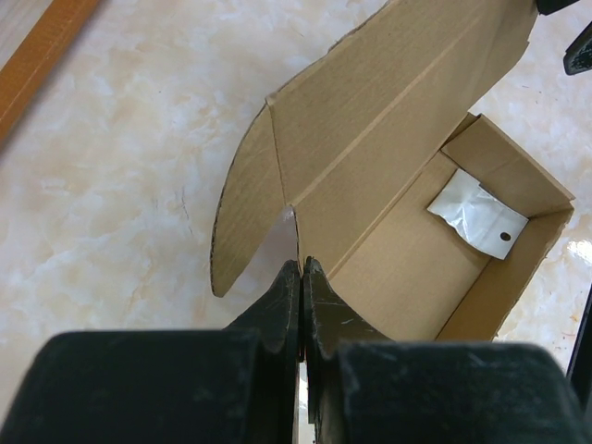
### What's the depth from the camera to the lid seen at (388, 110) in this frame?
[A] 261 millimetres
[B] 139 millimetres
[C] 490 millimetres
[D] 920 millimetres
B

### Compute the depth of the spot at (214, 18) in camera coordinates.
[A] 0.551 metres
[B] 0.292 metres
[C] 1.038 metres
B

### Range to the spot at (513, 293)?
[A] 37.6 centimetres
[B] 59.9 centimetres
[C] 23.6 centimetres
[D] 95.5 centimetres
C

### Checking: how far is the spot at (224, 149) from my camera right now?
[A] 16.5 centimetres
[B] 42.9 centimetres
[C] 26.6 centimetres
C

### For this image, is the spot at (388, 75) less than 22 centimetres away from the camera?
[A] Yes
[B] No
A

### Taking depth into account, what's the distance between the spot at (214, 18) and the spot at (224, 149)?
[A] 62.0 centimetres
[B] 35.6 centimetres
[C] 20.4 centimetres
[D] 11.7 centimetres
D

